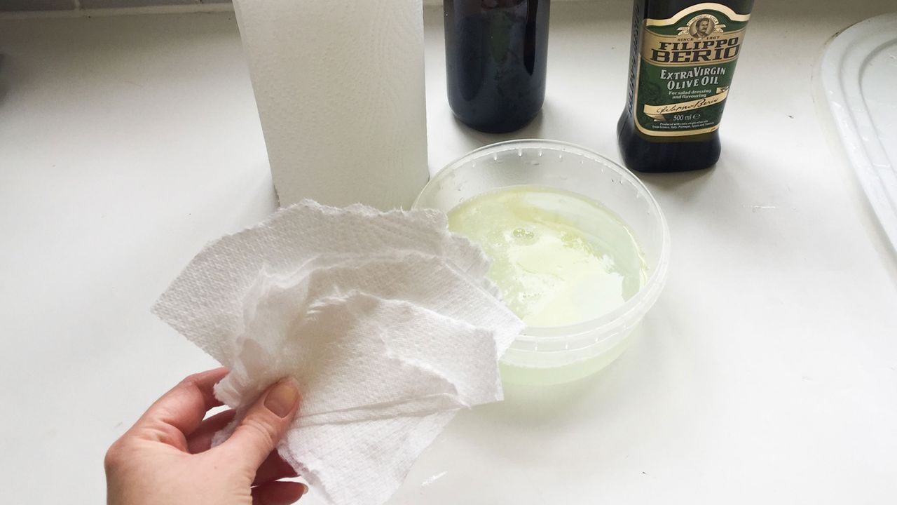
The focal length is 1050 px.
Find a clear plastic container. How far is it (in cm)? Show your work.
Location: (585, 182)
Edge pixels: (524, 140), (608, 363)
Apparent size = √((608 − 524)² + (363 − 140)²) = 238 px
Actual size ≈ 14.0 cm
Distance from the camera = focal length × actual size / apparent size = 1050 × 14.0 / 238 = 61.8 cm
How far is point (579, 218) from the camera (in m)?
0.64
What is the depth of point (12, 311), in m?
0.62
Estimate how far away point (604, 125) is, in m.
0.73
